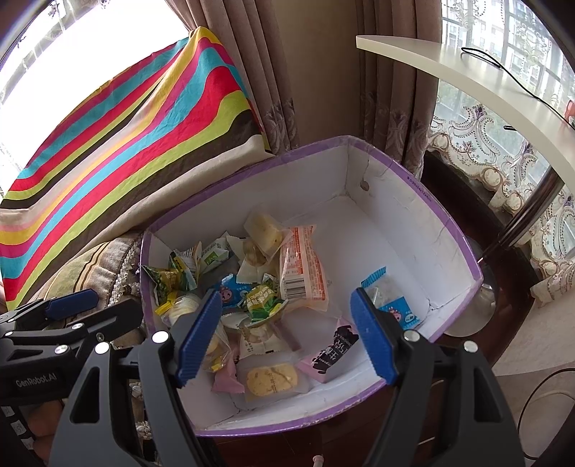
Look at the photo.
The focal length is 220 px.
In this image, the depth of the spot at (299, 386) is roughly 21.3 cm.
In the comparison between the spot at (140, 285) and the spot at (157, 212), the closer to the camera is the spot at (140, 285).
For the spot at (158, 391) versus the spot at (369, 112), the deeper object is the spot at (369, 112).
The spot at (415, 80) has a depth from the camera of 43.5 cm.
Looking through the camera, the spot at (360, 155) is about 27.2 cm away.
